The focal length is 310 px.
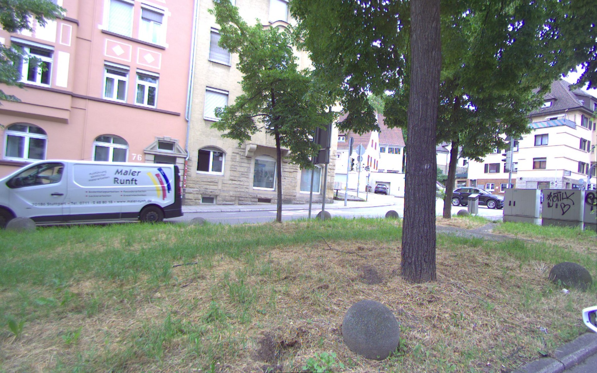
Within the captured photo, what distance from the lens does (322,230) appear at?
6.75 meters

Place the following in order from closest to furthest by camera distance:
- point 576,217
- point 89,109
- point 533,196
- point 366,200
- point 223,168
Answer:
point 576,217, point 533,196, point 89,109, point 223,168, point 366,200

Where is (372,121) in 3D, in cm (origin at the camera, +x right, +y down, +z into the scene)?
(142, -127, 602)

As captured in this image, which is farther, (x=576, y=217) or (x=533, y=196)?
(x=533, y=196)

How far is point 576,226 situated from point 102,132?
1957cm

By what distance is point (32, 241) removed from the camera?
4906 mm

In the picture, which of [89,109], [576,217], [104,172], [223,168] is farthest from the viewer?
[223,168]

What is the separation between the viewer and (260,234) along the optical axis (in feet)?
20.7

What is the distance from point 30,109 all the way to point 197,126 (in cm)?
705

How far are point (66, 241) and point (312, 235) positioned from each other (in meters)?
4.45

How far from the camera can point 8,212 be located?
25.6ft

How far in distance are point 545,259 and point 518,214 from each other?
7.94 m

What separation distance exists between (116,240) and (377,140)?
2020 inches

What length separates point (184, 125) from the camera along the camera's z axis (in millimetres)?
16722

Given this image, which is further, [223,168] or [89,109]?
[223,168]

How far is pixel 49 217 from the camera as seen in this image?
26.7ft

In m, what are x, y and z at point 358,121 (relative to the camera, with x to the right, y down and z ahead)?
(1.08, -1.19, 5.67)

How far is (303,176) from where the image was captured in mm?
21225

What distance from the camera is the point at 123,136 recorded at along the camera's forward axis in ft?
50.3

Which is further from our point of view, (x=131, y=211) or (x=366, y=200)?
(x=366, y=200)

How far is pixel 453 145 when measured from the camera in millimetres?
11880

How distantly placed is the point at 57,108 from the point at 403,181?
1611cm

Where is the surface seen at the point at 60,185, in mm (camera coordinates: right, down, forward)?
(-6447, -98, 8225)
